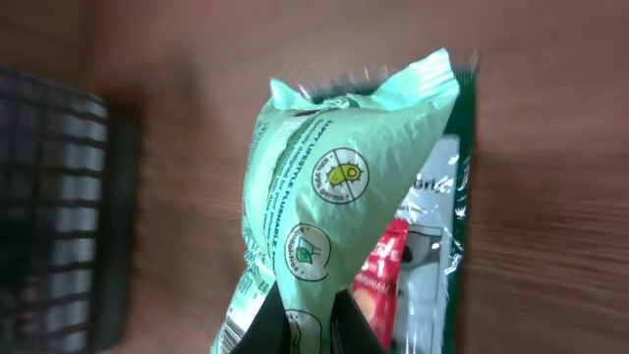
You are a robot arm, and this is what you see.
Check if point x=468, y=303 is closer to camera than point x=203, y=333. yes
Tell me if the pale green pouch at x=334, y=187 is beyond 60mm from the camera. yes
